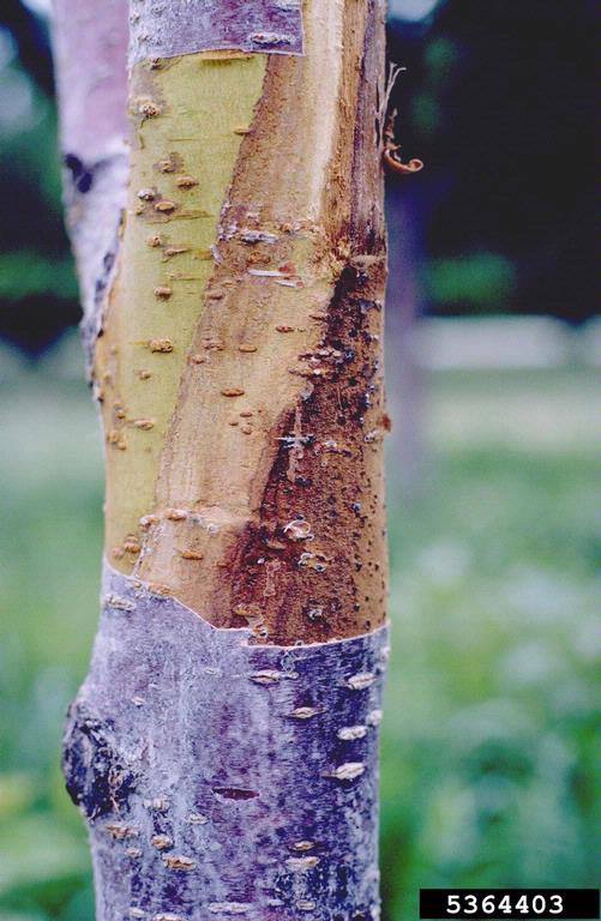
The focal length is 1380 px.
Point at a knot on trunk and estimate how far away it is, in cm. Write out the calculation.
Pixel: (94, 764)
Edge pixels: (76, 699), (108, 812)
Size in pixels = √((108 - 76)² + (812 - 699)²) = 117 px
Real size ≈ 3.7 cm
Depth = focal length · real size / size in pixels = 1380 · 3.7 / 117 = 43.6 cm
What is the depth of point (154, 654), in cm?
42.0
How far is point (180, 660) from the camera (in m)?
0.416
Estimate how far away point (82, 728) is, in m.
0.441
